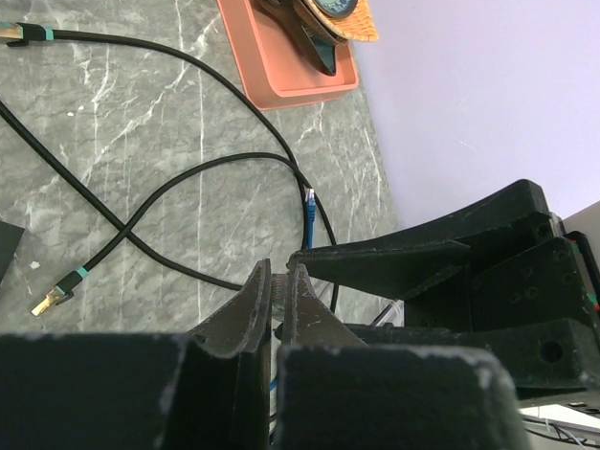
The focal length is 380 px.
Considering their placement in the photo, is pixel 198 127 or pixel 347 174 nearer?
pixel 198 127

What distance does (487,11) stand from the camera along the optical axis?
59.1cm

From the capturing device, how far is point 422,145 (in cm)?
71.0

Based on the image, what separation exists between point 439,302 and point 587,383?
0.272 feet

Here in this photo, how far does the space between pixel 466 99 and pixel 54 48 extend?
1.980ft

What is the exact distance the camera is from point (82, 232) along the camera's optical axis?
0.291 meters

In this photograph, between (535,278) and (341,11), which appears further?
(341,11)

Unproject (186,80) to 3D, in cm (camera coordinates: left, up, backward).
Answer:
(11.7, 14.9, -38.5)

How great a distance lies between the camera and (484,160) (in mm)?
657

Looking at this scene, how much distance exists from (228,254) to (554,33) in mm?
575

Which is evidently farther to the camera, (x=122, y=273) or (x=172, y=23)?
(x=172, y=23)

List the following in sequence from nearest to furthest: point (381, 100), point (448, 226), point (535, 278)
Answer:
point (535, 278) → point (448, 226) → point (381, 100)

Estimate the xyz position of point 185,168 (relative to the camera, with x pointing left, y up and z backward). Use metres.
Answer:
(0.114, 0.056, -0.371)

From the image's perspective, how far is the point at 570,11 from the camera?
0.536m

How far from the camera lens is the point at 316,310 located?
0.094 metres

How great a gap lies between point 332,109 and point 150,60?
1.023ft

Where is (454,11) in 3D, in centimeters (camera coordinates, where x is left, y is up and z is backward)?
(-25.6, 35.5, -61.6)

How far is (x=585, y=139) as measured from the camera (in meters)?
0.569

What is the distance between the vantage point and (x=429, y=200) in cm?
73.4

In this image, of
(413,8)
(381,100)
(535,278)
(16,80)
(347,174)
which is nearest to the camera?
(535,278)

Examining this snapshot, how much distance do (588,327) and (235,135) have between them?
37.5 centimetres

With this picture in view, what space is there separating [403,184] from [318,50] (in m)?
0.359

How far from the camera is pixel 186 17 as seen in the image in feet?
1.296
